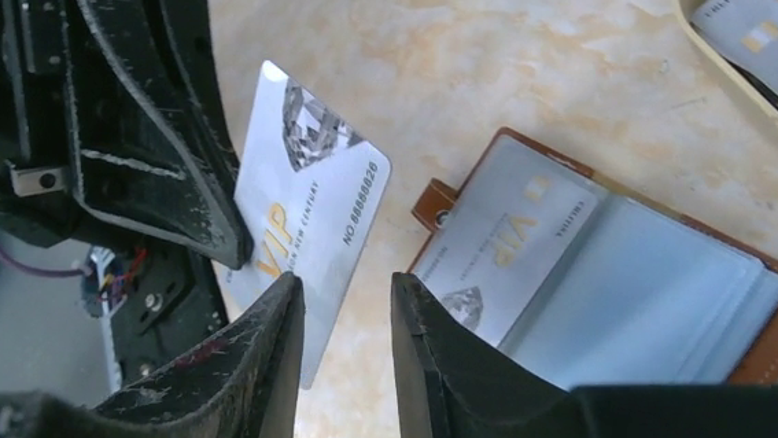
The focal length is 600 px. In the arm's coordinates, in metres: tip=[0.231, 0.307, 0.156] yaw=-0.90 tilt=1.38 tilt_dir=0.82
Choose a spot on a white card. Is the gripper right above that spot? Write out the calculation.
White card: at (314, 170)
Where the gripper would land: (352, 284)
Gap right in the image ~ -0.003 m
Gap up in the image ~ 0.028 m
Image right, in the arm's axes = (cos(yaw), sin(yaw)) = (cos(-0.90), sin(-0.90)) = (0.622, -0.783)
Image up, in the arm's axes = (-sin(yaw), cos(yaw)) = (0.783, 0.622)
Move = gap right * image right + gap up * image up = -0.003 * (0.622, -0.783) + 0.028 * (0.783, 0.622) = (0.020, 0.020) m
Target = tip + move = (0.231, 0.307) + (0.020, 0.020) = (0.251, 0.327) m
Length of the move = sqrt(0.020**2 + 0.020**2) = 0.028 m
Lined up (within 0.02 m)? 0.028 >= 0.02, so no
